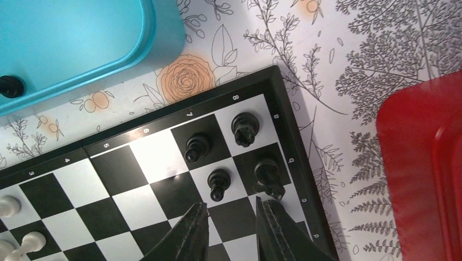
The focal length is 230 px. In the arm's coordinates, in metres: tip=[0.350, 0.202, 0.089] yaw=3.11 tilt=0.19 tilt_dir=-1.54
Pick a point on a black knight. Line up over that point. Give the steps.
Black knight: pixel (268, 176)
Going straight down, the gripper lands at: (238, 159)
Gap right in the image ≈ 0.018 m
Gap up in the image ≈ -0.004 m
Image right, in the arm's axes = (cos(yaw), sin(yaw)) = (cos(3.11), sin(3.11)) = (-1.000, 0.032)
Image up, in the arm's axes = (-sin(yaw), cos(yaw)) = (-0.032, -1.000)
Move = gap right · image right + gap up · image up = 0.018 · (-1.000, 0.032) + (-0.004) · (-0.032, -1.000) = (-0.018, 0.005) m
Target = tip + move = (0.350, 0.202) + (-0.018, 0.005) = (0.332, 0.207) m
Length of the move = √((-0.018)² + 0.005²) = 0.019 m
Lined up already (within 0.02 m)? 0.019 < 0.02, so yes
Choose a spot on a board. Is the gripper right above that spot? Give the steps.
Board: pixel (163, 190)
Going straight down, the gripper lands at: (238, 159)
Gap right in the image ≈ -0.054 m
Gap up in the image ≈ -0.025 m
Image right, in the arm's axes = (cos(yaw), sin(yaw)) = (cos(3.11), sin(3.11)) = (-1.000, 0.032)
Image up, in the arm's axes = (-sin(yaw), cos(yaw)) = (-0.032, -1.000)
Move = gap right · image right + gap up · image up = -0.054 · (-1.000, 0.032) + (-0.025) · (-0.032, -1.000) = (0.055, 0.023) m
Target = tip + move = (0.350, 0.202) + (0.055, 0.023) = (0.405, 0.225) m
Length of the move = √(0.055² + 0.023²) = 0.060 m
Lined up (within 0.02 m)? 0.060 ≥ 0.02, so no
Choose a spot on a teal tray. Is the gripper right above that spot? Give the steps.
Teal tray: pixel (81, 38)
Going straight down, the gripper lands at: (238, 159)
Gap right in the image ≈ -0.105 m
Gap up in the image ≈ 0.081 m
Image right, in the arm's axes = (cos(yaw), sin(yaw)) = (cos(3.11), sin(3.11)) = (-1.000, 0.032)
Image up, in the arm's axes = (-sin(yaw), cos(yaw)) = (-0.032, -1.000)
Move = gap right · image right + gap up · image up = -0.105 · (-1.000, 0.032) + 0.081 · (-0.032, -1.000) = (0.102, -0.084) m
Target = tip + move = (0.350, 0.202) + (0.102, -0.084) = (0.452, 0.118) m
Length of the move = √(0.102² + (-0.084)²) = 0.132 m
Lined up (within 0.02 m)? 0.132 ≥ 0.02, so no
